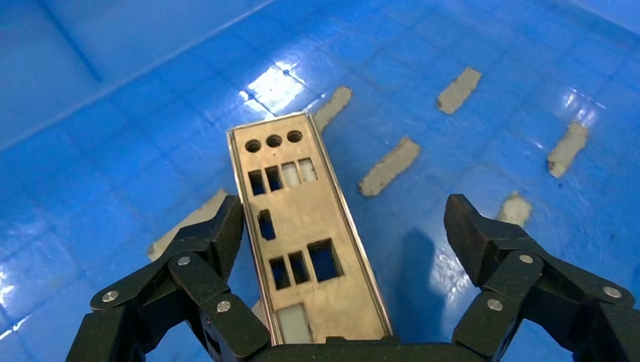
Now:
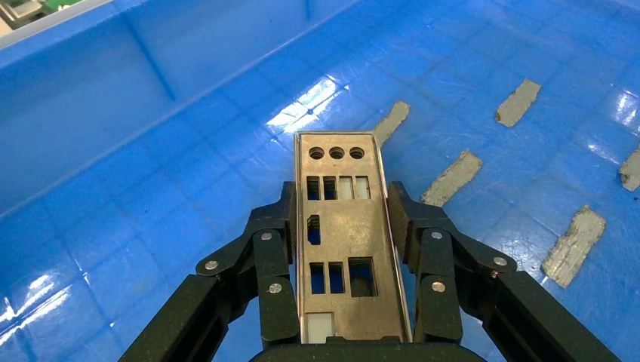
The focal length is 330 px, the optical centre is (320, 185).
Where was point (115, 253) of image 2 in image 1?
[25, 247]
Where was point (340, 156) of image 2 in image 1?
[278, 143]
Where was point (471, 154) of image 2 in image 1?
[410, 140]
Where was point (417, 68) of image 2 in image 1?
[362, 53]
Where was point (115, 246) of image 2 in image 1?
[26, 240]
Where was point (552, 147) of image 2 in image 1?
[489, 134]
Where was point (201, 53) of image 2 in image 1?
[129, 30]
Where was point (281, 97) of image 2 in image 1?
[220, 81]
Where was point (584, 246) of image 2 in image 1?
hidden
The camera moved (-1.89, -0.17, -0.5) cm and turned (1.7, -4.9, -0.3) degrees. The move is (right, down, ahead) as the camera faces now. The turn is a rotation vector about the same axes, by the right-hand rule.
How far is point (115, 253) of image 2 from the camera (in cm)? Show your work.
Same point in image 1: (25, 247)
Lens distortion: small
With the camera's turn undone = (25, 247) rotated by (-1.7, 4.9, 0.3) degrees = (71, 251)
Disparity in x = 71 − 115 = -44 px
Pixels from centre = 71 − 320 = -249 px
Depth = (focal length × move right − pixels from centre × move ahead) / disparity = (330 × (-1.89) − (-249) × (-0.5)) / (-44) = (-623.7 − 124.5) / (-44) = -748.2 / (-44) = 17.0 cm
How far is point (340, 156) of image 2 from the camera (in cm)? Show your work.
Same point in image 1: (278, 143)
Lens distortion: small
With the camera's turn undone = (278, 143) rotated by (-1.7, 4.9, 0.3) degrees = (307, 153)
Disparity in x = 307 − 340 = -33 px
Pixels from centre = 307 − 320 = -13 px
Depth = (focal length × move right − pixels from centre × move ahead) / disparity = (330 × (-1.89) − (-13) × (-0.5)) / (-33) = (-623.7 − 6.5) / (-33) = -630.2 / (-33) = 19.1 cm
